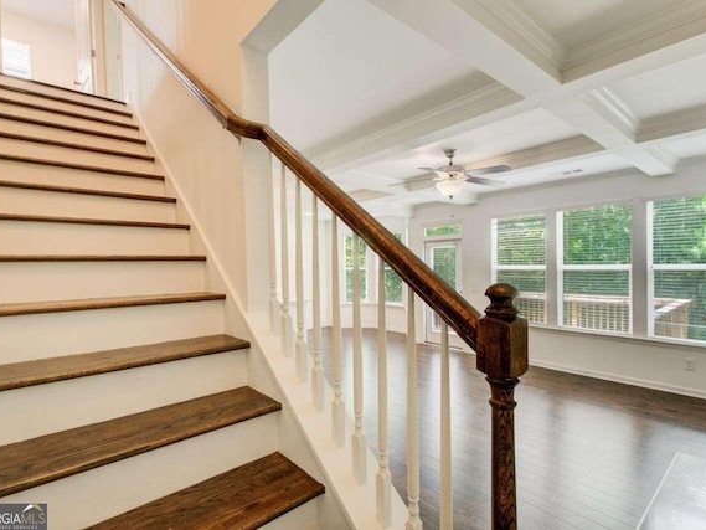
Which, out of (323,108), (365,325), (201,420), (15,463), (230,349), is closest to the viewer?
(15,463)

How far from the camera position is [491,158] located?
169 inches

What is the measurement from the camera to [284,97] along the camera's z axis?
2.98 metres

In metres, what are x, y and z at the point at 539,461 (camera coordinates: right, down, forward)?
(1.44, 1.51, 2.85)

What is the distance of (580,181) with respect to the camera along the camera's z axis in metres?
5.09

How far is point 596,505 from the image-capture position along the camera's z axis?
2.32 metres

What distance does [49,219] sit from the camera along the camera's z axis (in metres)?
1.65

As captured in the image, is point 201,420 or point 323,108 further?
point 323,108

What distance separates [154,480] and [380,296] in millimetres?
821

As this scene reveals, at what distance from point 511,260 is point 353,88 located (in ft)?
14.2

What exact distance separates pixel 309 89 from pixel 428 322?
5430 mm

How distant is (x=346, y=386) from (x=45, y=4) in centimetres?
697

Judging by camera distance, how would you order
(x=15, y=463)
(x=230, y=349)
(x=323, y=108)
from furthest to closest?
(x=323, y=108) → (x=230, y=349) → (x=15, y=463)

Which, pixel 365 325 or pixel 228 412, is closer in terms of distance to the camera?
pixel 228 412

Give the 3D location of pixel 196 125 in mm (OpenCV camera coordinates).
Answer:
(-815, -728, 1990)

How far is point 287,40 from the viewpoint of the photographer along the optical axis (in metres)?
2.23

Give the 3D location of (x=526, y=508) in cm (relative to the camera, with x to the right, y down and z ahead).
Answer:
(109, 153, 232)

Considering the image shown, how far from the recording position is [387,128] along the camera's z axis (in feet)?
10.8

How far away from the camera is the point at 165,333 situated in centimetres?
152

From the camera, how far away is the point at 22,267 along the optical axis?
146cm

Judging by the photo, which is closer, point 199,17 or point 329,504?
point 329,504

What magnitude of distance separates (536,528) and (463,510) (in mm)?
414

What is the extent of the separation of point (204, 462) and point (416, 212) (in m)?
6.77
